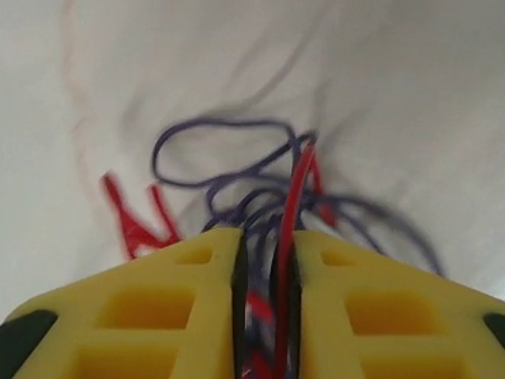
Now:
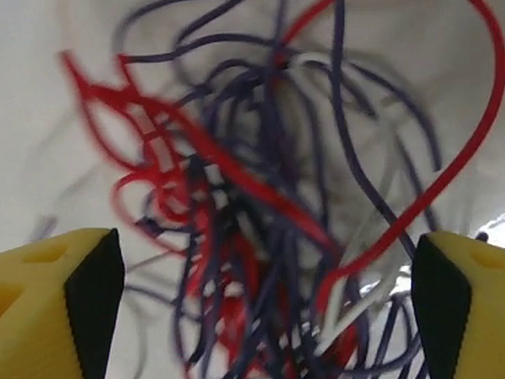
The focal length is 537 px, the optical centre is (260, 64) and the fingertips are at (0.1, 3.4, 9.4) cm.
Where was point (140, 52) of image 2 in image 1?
[170, 174]
